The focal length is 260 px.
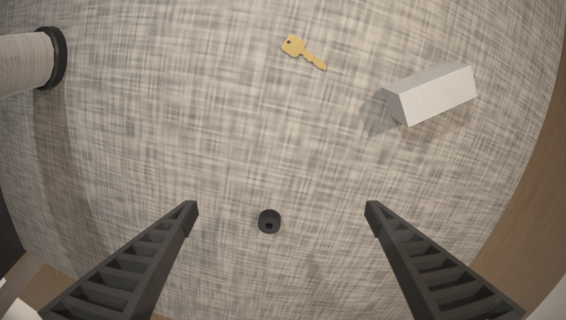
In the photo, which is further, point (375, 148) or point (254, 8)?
point (375, 148)

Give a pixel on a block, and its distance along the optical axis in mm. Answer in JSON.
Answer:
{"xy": [430, 92], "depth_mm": 205}

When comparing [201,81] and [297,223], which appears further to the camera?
[297,223]

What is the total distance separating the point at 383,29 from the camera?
22.7 centimetres

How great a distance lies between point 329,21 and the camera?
227mm

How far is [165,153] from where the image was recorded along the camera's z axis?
28.8 cm

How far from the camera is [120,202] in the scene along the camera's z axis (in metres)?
0.321

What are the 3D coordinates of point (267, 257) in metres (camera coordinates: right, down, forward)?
(-0.023, 0.139, 0.348)

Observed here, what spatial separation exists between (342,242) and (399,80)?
0.221 meters

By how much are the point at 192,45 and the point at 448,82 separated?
0.258 metres

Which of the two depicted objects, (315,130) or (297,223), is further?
(297,223)

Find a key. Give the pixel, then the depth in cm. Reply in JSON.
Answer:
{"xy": [299, 49], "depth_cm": 23.6}

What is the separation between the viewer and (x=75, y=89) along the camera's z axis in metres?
0.254

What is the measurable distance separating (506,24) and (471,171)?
0.682ft

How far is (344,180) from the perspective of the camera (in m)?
0.296

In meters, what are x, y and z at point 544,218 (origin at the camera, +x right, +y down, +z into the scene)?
(2.346, 0.526, 1.407)

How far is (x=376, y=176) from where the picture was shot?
293 mm

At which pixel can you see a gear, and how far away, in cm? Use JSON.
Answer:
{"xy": [271, 218], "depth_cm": 29.9}

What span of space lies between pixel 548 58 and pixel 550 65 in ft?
0.039

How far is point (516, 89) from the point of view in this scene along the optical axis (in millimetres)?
238
